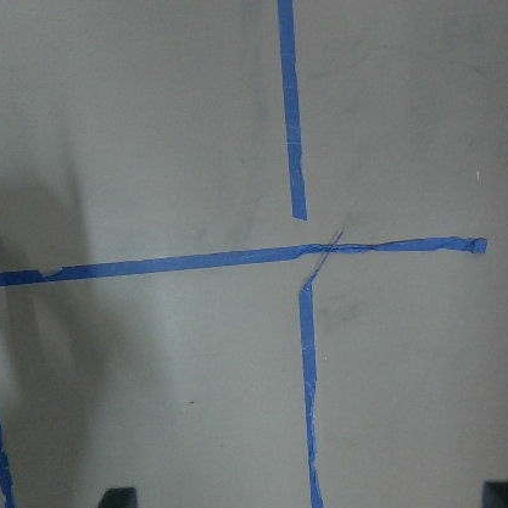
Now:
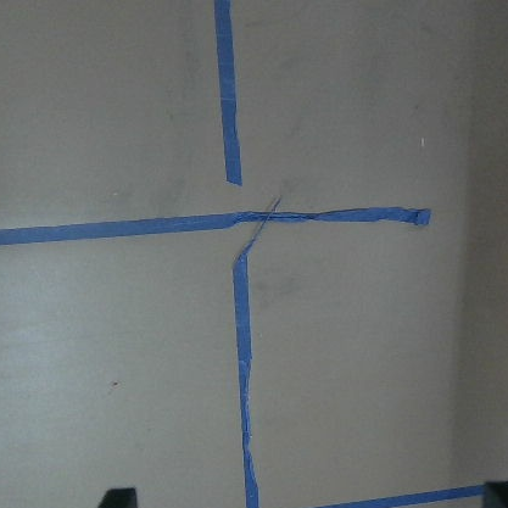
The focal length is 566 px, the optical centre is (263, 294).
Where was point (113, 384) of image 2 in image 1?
[190, 403]
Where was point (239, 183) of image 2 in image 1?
[304, 218]
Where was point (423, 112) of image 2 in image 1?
[477, 148]
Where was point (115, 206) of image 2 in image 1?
[192, 242]
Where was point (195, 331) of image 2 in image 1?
[264, 355]
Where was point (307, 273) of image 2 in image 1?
[368, 300]
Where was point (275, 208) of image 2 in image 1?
[338, 240]
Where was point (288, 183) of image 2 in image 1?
[349, 217]
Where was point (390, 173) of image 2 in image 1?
[446, 205]
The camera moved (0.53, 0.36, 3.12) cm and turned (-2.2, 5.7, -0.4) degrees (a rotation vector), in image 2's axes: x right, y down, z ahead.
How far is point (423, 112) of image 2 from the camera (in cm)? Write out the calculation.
In image 1: (477, 148)
Lens distortion: small
Without the rotation = (477, 148) rotated by (2.2, -5.7, 0.4) degrees = (418, 131)
Disparity in y = 131 − 112 = 19 px
Pixels from centre = 131 − 294 = -163 px
Depth = (focal length × move down − pixels from centre × move ahead) ÷ disparity = (566 × 0.36 − (-163) × 3.12) ÷ 19 = (203.76 − (-508.56)) ÷ 19 = 712.32 ÷ 19 = 37.5 cm
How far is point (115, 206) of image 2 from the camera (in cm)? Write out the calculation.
In image 1: (192, 242)
Lens distortion: small
Without the rotation = (192, 242) rotated by (2.2, -5.7, 0.4) degrees = (134, 218)
Disparity in x = 134 − 115 = 19 px
Pixels from centre = 134 − 263 = -129 px
Depth = (focal length × move right − pixels from centre × move ahead) ÷ disparity = (566 × 0.53 − (-129) × 3.12) ÷ 19 = (299.98 − (-402.48)) ÷ 19 = 702.46 ÷ 19 = 37.0 cm
